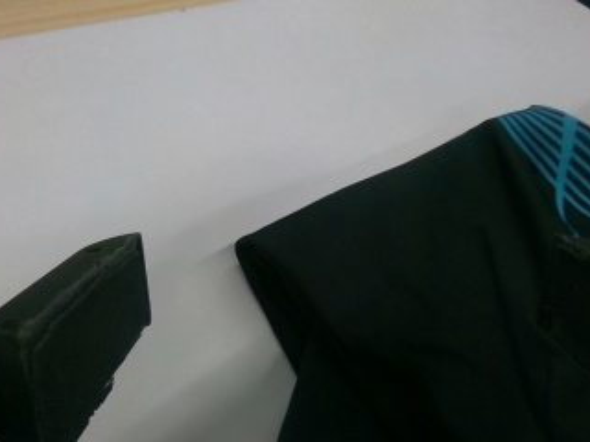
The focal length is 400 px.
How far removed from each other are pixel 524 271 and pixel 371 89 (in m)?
0.141

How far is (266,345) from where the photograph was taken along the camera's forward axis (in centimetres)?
14.3

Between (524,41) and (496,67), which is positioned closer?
(496,67)

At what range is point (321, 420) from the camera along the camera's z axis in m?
0.111

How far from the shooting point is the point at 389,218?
16.0cm

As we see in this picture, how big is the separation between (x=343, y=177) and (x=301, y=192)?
25 mm

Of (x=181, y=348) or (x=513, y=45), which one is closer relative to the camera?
(x=181, y=348)

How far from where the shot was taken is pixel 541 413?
0.390 ft

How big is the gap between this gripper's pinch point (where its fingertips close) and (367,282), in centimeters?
2.8

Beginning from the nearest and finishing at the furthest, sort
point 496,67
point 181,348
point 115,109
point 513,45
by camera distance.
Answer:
1. point 181,348
2. point 115,109
3. point 496,67
4. point 513,45

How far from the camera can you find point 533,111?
0.678 feet

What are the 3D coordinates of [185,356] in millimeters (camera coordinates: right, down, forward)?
(-37, 46, 136)

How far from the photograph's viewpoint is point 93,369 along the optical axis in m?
0.068

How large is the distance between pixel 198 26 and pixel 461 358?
238 millimetres

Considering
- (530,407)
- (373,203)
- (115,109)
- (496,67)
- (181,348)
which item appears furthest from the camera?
(496,67)

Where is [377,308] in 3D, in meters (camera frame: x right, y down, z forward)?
(0.026, 0.028, 0.127)

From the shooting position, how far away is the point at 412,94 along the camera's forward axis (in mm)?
252

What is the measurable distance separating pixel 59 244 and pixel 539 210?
0.660 feet

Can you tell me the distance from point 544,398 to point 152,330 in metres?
0.132

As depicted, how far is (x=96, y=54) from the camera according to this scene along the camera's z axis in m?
0.218

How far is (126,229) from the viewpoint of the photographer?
0.525 feet

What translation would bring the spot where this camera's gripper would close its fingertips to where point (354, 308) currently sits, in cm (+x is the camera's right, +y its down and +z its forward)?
(0.5, 2.1, 1.3)

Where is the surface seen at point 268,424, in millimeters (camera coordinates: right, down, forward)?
(-9, 66, 129)

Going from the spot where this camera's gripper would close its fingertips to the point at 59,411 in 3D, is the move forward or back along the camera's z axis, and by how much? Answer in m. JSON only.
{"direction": "back", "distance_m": 0.053}

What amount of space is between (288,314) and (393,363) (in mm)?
39

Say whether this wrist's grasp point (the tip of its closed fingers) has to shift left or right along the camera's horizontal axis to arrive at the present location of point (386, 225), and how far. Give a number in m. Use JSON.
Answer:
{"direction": "right", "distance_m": 0.022}

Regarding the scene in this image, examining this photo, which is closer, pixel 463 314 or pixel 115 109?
pixel 463 314
